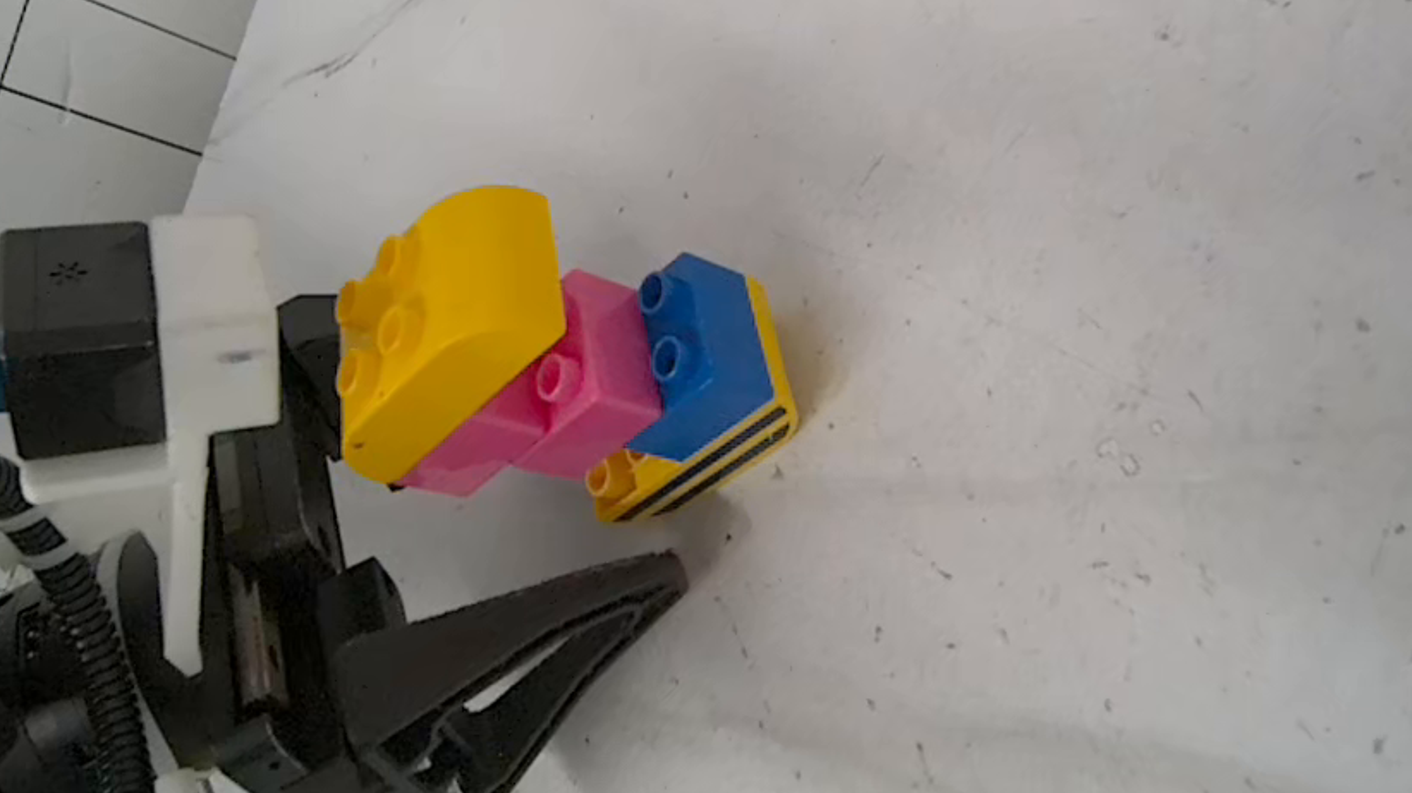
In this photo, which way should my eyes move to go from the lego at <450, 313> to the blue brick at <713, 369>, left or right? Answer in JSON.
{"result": "right"}
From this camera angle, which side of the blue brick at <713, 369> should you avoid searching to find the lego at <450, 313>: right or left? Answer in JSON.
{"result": "right"}
